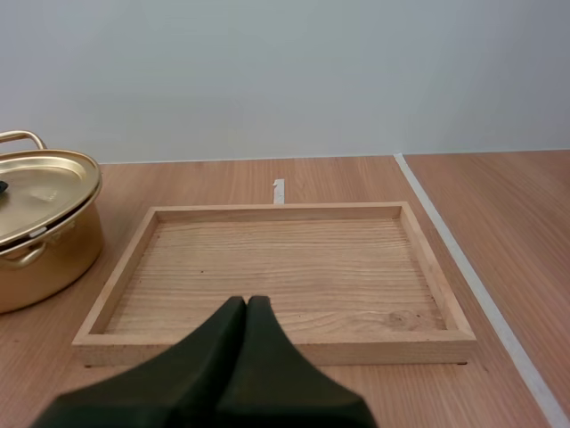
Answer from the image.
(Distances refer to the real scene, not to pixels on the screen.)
distance between the point at (288,95) and the point at (32,94)	0.319 m.
distance between the point at (381,48) and the point at (223,259)	0.300 m.
distance between the point at (350,363) and the point at (207,208)	0.200 m.
depth to the point at (119,214)	0.385 m.
depth difference (the point at (32,94) farther than the point at (207,208))	0.081 m.
the point at (381,48)/the point at (350,363) closer to camera	The point at (350,363).
lens-to-point at (223,259) distance	0.308 m.
